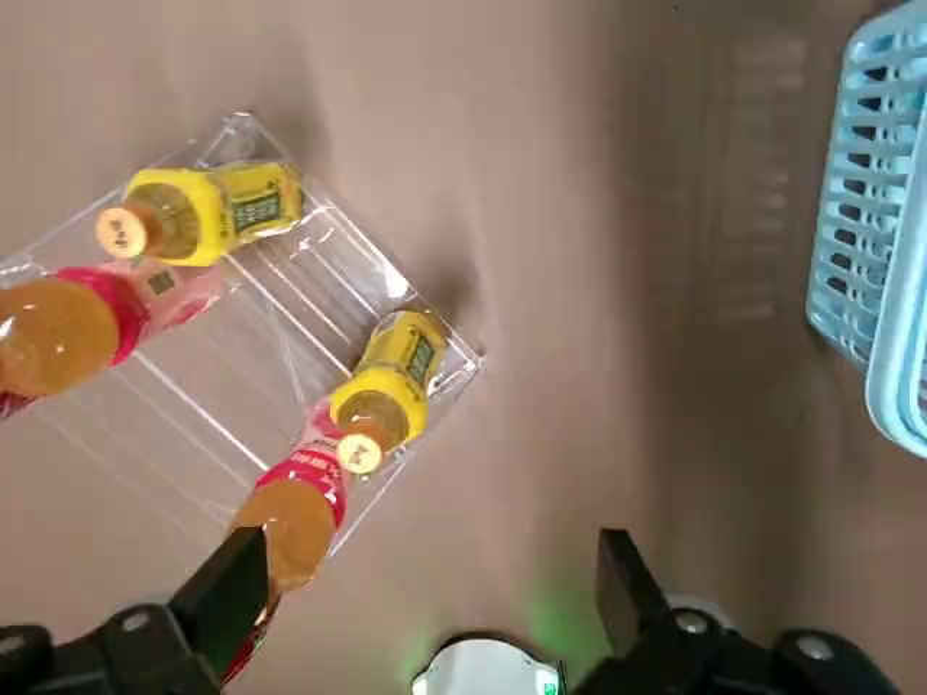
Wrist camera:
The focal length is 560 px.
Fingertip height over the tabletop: 39.5 centimetres
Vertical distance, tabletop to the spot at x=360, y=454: 22.0 centimetres
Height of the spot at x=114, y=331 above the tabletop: 21.9 centimetres
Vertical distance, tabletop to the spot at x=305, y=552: 25.2 centimetres
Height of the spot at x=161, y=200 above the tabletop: 19.3 centimetres
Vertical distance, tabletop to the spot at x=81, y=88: 0.0 centimetres
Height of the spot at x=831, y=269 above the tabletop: 3.9 centimetres
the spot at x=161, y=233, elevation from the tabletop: 20.7 centimetres
